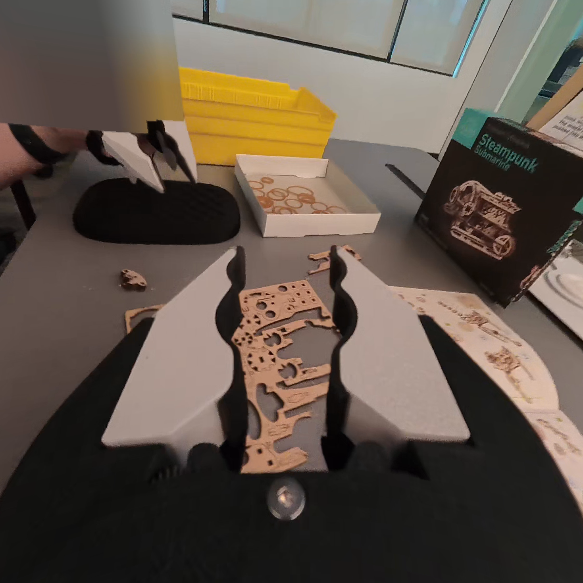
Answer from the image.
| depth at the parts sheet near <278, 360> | 0.270 meters |
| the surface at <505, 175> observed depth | 0.358 meters |
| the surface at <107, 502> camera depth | 0.055 meters |
